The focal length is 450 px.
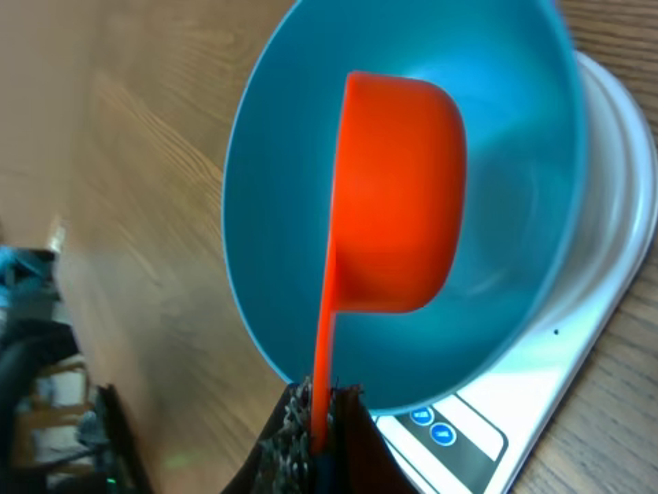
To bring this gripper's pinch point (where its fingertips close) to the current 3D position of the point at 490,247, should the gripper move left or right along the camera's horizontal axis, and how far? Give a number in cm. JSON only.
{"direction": "right", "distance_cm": 6.6}

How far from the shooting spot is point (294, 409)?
3.13 inches

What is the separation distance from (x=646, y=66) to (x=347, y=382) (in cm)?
17.6

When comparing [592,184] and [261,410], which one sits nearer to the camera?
[592,184]

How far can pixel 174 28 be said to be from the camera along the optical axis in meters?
0.53

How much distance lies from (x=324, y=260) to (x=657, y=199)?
14.6 centimetres

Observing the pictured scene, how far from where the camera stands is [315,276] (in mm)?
230

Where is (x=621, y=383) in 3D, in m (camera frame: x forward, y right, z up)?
(0.179, 0.119, -0.056)

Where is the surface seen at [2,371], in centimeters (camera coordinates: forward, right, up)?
(189.5, -139.6, -53.0)

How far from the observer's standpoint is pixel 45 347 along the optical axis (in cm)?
200.9

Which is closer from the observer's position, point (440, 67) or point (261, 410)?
point (440, 67)

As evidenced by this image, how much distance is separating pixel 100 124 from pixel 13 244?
308mm

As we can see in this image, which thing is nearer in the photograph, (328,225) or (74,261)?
(328,225)

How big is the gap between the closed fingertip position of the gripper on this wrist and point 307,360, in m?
0.09

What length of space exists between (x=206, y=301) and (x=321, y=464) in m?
0.39

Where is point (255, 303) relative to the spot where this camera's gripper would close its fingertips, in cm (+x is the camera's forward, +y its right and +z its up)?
(11.2, -3.4, 0.8)

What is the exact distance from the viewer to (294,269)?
0.23 m

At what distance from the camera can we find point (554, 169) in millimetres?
162

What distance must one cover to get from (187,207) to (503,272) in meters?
0.38

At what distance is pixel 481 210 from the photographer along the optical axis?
186mm

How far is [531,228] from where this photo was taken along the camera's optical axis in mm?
170

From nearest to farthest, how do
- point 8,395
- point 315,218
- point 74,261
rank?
point 315,218, point 74,261, point 8,395

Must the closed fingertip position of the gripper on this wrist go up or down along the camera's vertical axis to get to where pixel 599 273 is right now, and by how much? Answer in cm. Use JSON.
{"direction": "up", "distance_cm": 2.5}

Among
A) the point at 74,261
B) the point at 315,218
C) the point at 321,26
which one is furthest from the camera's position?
the point at 74,261

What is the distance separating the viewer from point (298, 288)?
0.22m

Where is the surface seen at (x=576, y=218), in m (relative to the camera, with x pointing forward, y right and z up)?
(0.099, 0.056, 0.006)

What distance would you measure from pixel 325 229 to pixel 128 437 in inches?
18.38
